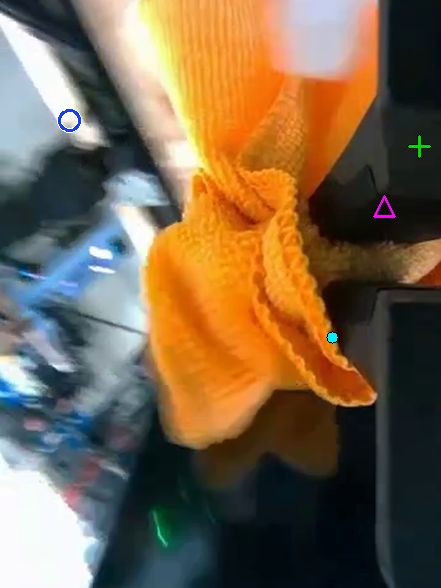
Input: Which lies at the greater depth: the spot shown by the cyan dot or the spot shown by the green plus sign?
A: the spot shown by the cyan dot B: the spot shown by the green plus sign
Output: A
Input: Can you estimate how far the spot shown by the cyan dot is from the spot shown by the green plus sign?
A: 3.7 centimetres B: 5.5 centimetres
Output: A
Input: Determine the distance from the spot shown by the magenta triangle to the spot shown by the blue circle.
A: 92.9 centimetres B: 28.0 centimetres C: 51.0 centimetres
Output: C
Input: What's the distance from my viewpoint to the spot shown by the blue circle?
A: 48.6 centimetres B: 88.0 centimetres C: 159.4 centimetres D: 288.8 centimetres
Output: A
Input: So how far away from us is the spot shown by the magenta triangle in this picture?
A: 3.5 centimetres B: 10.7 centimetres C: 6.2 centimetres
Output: C
